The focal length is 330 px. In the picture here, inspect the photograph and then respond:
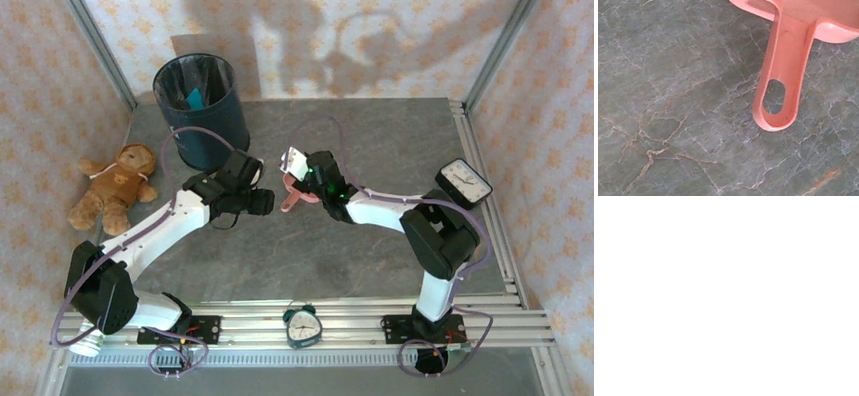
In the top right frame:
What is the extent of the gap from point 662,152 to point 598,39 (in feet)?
0.288

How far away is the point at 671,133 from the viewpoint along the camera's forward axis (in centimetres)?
22.3

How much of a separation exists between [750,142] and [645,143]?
72 mm

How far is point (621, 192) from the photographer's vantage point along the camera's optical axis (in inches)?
8.33

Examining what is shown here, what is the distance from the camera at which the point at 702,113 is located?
0.752 feet

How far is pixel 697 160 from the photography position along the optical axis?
22.5 cm

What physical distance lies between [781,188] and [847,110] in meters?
0.077

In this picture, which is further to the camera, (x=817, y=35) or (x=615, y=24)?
(x=817, y=35)

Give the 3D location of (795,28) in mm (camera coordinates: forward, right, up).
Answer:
(224, 44, 46)

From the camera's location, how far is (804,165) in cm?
24.1

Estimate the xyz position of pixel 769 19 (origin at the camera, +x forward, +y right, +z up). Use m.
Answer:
(0.242, 0.029, 0.056)

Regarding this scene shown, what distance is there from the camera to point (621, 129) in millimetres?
216

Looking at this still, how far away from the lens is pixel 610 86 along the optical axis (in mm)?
218

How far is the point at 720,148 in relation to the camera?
229 millimetres

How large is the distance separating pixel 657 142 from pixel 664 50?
63mm

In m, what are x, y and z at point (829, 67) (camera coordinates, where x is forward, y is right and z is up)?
(0.253, 0.074, 0.022)

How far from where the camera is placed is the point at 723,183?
227mm

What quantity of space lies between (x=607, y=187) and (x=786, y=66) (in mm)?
140

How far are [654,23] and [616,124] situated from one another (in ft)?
0.243

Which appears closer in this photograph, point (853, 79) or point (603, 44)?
point (603, 44)

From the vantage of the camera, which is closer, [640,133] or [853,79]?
[640,133]
